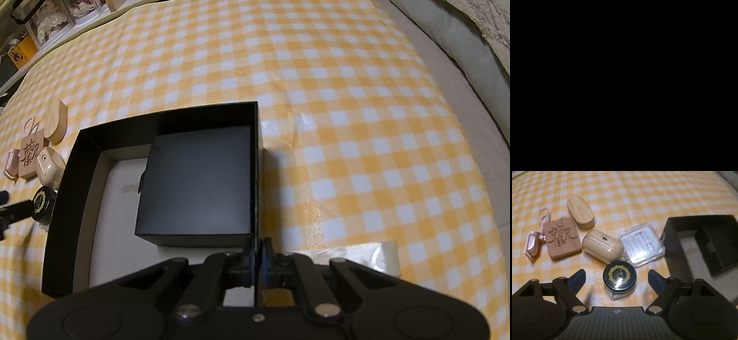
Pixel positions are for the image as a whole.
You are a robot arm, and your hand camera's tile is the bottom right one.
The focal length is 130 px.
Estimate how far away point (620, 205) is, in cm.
29.7
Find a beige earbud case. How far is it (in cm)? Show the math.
Pixel: (602, 246)
Edge pixels: (585, 235), (622, 256)
Apparent size = √((622 - 585)² + (256 - 235)²) = 43 px
Real size ≈ 7.2 cm
Distance from the camera = focal length · real size / apparent size = 130 · 7.2 / 43 = 21.8 cm
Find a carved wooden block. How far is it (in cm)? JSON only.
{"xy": [562, 237], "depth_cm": 22.6}
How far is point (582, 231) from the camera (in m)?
0.257
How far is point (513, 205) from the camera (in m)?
0.294
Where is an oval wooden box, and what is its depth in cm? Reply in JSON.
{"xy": [581, 212], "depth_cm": 25.3}
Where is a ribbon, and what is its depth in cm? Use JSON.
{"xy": [544, 221], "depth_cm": 25.3}
